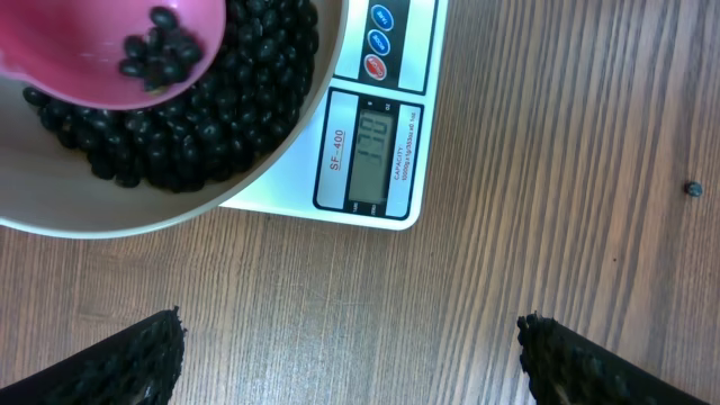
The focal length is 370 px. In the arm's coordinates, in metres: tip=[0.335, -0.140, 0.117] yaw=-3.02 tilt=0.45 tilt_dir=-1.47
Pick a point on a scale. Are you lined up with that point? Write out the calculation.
Scale: at (377, 140)
Going straight down, the gripper lands at: (358, 259)
Error right in the image ≈ 0.010 m
Error up in the image ≈ 0.069 m
Image right, in the arm's axes = (cos(yaw), sin(yaw)) = (cos(-3.02), sin(-3.02)) = (-0.993, -0.121)
Image up, in the arm's axes = (-sin(yaw), cos(yaw)) = (0.121, -0.993)
Move = error right * image right + error up * image up = 0.010 * (-0.993, -0.121) + 0.069 * (0.121, -0.993) = (-0.002, -0.070) m
Target = tip + move = (0.335, -0.140) + (-0.002, -0.070) = (0.333, -0.210) m
Length of the move = sqrt((-0.002)^2 + (-0.070)^2) = 0.070 m
Lined up (within 0.02 m)? 0.070 >= 0.02, so no
